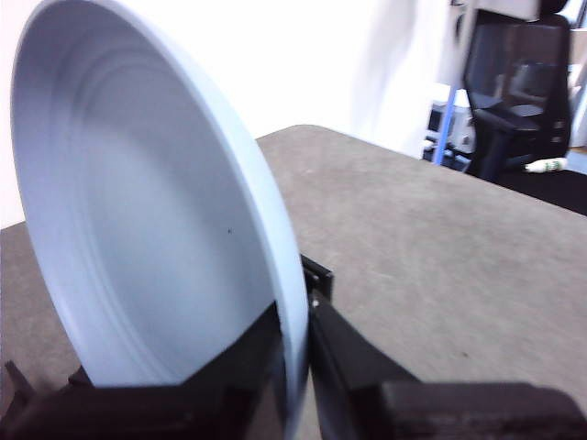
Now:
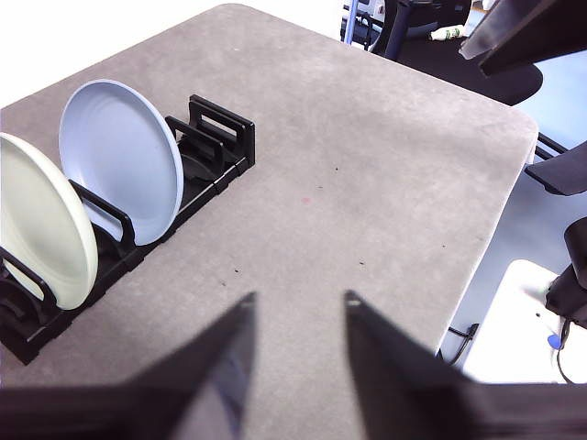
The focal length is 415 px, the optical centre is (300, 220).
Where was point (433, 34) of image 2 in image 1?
[529, 166]
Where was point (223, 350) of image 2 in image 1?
on the gripper
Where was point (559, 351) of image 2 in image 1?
out of view
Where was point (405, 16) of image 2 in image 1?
[504, 145]
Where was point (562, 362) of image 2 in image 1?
out of view
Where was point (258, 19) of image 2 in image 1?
[337, 140]
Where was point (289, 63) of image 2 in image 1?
[376, 189]
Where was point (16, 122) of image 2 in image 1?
[16, 247]
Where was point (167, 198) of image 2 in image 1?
hidden
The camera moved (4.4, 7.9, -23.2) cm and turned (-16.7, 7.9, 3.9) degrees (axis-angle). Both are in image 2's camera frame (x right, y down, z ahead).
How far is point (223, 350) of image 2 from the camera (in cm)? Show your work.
In image 1: it moves with the camera, so can't triangulate
Estimated depth ≈ 9.2 cm
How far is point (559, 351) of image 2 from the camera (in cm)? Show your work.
In image 1: out of view, so can't triangulate
Estimated depth ≈ 48.7 cm
